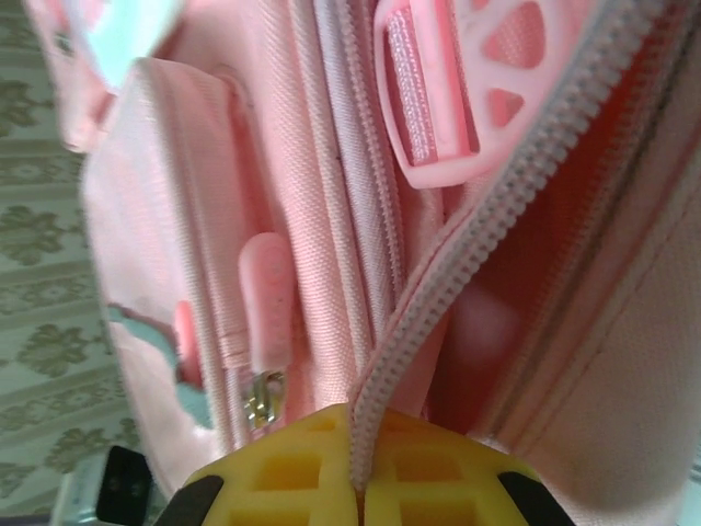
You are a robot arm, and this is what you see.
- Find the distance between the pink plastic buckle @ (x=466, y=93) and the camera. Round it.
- Maybe 7 cm.
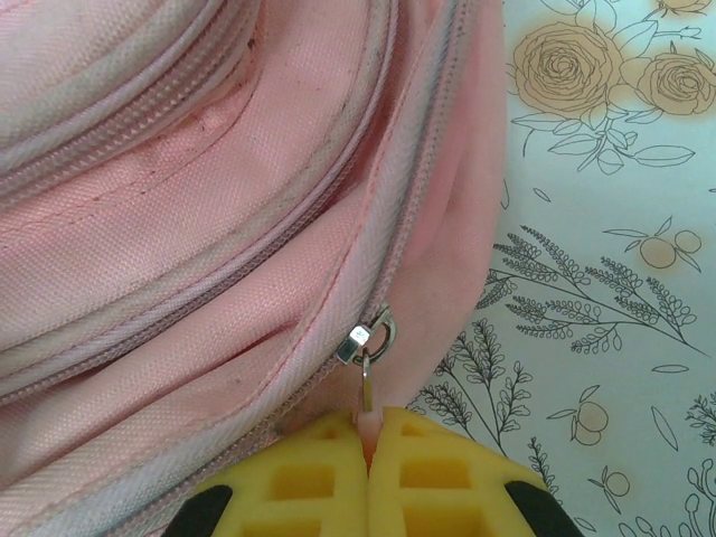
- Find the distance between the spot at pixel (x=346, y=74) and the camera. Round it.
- Maybe 10 cm.
